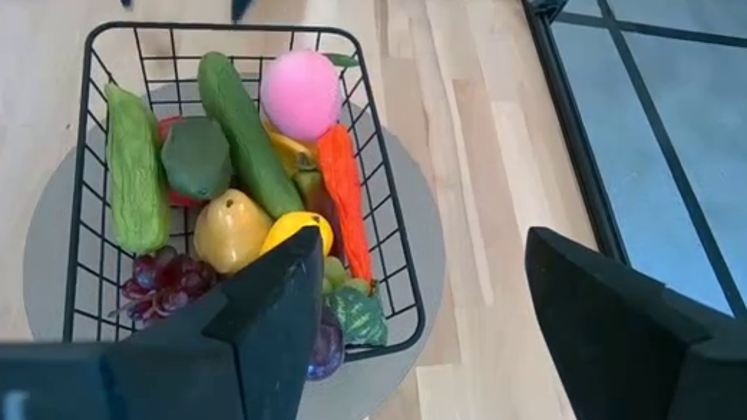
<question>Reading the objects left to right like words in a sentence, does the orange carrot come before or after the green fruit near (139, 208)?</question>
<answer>After</answer>
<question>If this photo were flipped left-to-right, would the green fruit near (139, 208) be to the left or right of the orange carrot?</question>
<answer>Right</answer>
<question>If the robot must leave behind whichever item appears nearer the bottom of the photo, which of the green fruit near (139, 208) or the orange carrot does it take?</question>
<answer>The orange carrot</answer>
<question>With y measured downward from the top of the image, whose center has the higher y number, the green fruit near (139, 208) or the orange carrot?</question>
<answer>The green fruit</answer>
